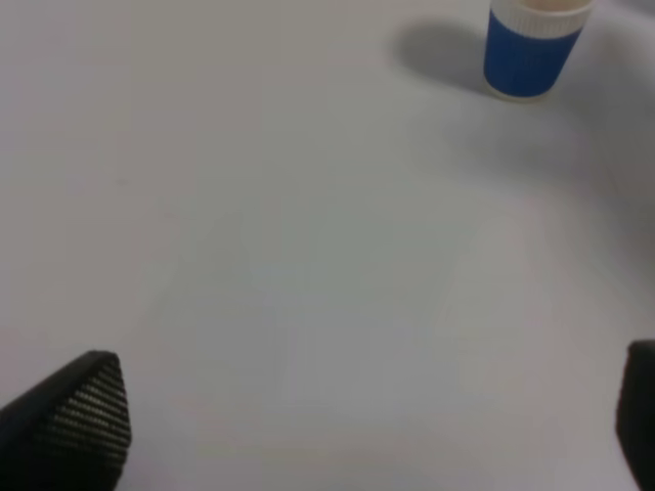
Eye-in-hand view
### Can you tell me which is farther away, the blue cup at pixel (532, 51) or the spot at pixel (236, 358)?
The blue cup at pixel (532, 51)

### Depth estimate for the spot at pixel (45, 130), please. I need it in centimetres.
46.4 cm

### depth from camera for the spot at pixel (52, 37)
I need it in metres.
0.541 m

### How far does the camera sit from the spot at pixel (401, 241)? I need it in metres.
0.396 m

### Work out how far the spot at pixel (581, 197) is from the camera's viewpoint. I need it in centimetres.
42.1 cm

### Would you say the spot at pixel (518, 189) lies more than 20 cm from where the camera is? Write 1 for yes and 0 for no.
1

